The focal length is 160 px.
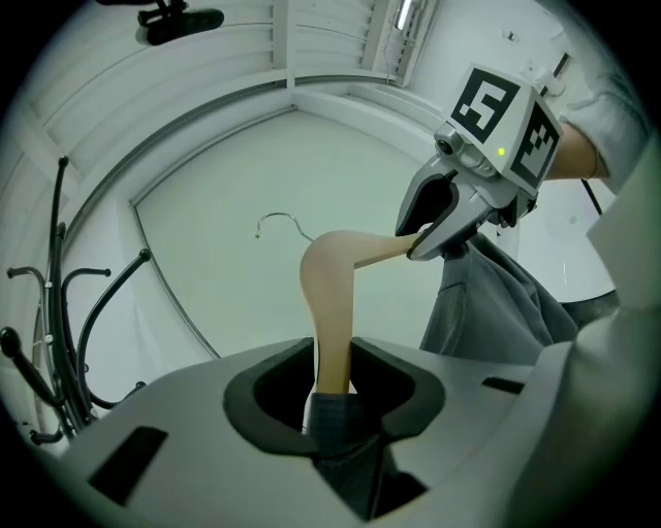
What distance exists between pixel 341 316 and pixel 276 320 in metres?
0.433

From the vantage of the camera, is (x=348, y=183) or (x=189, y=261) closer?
(x=189, y=261)

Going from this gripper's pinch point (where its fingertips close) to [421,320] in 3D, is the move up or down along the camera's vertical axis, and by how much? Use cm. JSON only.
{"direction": "down", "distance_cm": 15.6}

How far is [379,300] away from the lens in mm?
524

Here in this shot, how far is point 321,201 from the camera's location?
67.1 centimetres

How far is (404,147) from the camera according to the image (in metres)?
0.924

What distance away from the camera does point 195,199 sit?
2.045 ft

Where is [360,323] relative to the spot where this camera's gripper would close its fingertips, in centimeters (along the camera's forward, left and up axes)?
(38.1, -9.3, -14.5)

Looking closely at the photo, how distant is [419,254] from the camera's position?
6.10 inches

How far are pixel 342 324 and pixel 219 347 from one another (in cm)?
53.8

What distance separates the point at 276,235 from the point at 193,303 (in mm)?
407

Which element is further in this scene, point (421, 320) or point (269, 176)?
point (269, 176)

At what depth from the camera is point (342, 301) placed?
112mm

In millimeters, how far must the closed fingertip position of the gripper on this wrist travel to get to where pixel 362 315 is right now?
421

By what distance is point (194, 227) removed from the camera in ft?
1.855

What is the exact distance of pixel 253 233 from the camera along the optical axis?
581mm

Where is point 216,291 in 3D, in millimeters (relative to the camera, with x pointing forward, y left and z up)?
(482, 407, -100)

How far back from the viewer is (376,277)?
1.818 ft

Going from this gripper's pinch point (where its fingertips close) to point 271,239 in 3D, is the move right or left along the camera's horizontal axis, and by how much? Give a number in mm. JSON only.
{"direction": "left", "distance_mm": 236}

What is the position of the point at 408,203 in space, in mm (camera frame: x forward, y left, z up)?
(172, -95, 73)

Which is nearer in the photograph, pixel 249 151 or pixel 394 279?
pixel 394 279

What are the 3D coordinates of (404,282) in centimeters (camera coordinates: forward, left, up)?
(55.7, -28.0, -7.1)

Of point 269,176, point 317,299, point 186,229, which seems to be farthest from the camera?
point 269,176

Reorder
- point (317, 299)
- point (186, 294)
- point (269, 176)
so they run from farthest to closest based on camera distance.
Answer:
1. point (269, 176)
2. point (186, 294)
3. point (317, 299)

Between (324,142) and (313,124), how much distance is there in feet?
1.131

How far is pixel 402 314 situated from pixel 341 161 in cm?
84.8

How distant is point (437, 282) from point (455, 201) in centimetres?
56.8
